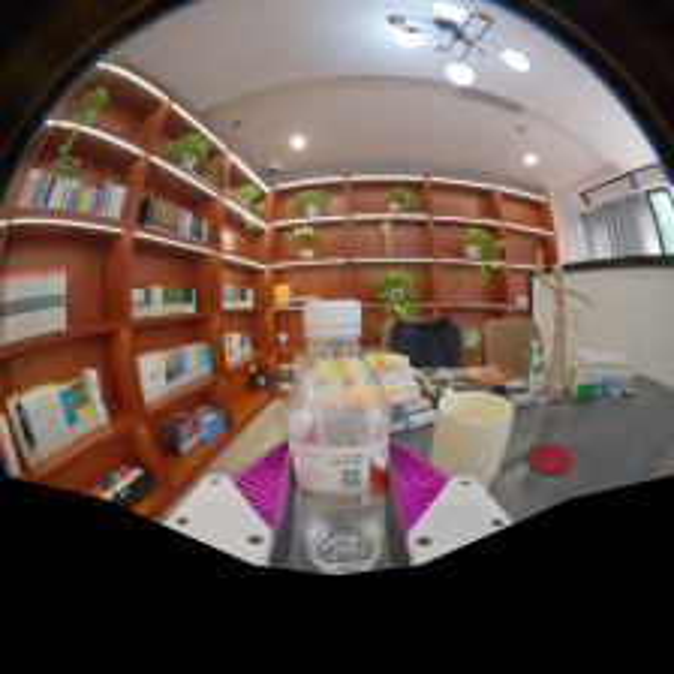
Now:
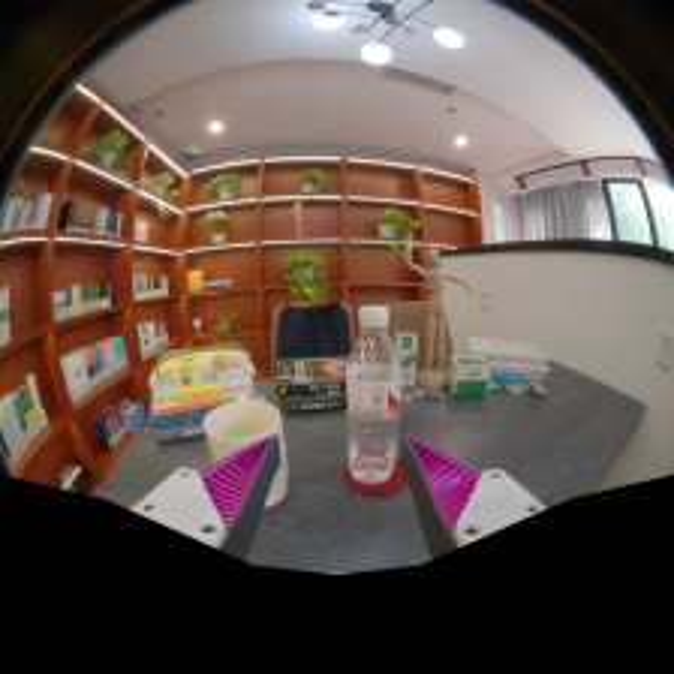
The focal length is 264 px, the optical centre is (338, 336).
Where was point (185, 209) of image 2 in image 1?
[270, 223]
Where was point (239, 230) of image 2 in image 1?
[328, 246]
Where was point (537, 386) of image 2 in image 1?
[627, 389]
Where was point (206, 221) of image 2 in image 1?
[293, 236]
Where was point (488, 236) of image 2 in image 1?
[564, 254]
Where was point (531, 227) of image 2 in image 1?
[597, 243]
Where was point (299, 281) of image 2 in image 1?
[391, 299]
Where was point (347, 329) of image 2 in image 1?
[458, 344]
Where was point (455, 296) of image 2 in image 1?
[548, 314]
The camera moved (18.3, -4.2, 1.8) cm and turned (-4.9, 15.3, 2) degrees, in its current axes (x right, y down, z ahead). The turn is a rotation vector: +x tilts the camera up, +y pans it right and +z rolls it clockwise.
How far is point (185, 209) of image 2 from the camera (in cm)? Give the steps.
Match in image 1: (270, 223)
Lens distortion: too large to triangulate
Depth by eye ≈ 203.7 cm
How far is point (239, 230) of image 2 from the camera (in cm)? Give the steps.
Match in image 1: (328, 246)
Lens distortion: too large to triangulate
Depth by eye ≈ 230.5 cm
